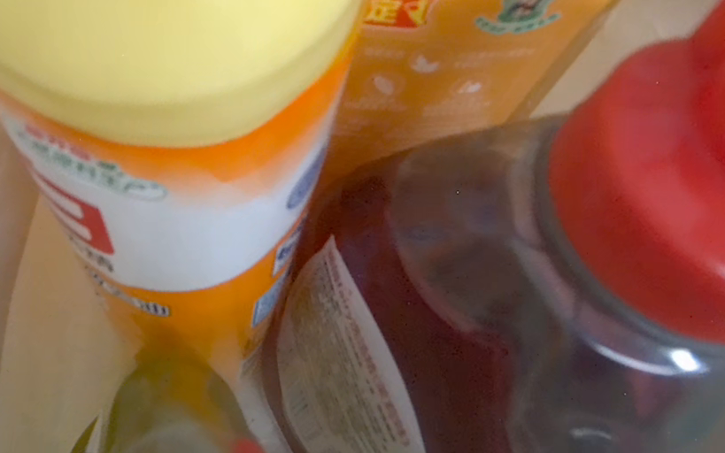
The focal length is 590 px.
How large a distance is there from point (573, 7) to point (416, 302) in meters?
0.05

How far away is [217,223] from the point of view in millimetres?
79

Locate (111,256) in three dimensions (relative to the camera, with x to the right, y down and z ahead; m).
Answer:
(-0.037, 0.004, 0.084)

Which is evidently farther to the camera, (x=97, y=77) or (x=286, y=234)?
(x=286, y=234)

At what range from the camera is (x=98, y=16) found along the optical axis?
0.05 m

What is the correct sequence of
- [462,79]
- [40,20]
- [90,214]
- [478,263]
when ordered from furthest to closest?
[462,79] → [478,263] → [90,214] → [40,20]

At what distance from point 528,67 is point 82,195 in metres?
0.09

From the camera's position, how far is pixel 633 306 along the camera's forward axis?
0.239 feet

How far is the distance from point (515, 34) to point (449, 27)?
0.47 inches

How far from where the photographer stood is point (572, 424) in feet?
0.30

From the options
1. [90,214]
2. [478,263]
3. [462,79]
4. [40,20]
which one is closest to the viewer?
[40,20]

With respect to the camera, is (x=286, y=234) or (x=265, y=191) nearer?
(x=265, y=191)

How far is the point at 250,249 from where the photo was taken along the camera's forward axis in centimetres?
9.3

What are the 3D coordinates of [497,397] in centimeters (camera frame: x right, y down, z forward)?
(1.8, 2.3, 10.0)

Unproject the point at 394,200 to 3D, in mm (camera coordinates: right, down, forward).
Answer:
(5, -5, 116)

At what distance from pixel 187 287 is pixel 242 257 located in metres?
0.01

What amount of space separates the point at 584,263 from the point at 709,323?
0.01 m

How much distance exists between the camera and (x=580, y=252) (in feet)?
0.24

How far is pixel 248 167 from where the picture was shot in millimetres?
71

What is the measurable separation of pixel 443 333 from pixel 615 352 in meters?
0.03

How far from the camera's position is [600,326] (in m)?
0.08

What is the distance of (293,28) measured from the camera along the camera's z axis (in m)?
0.06
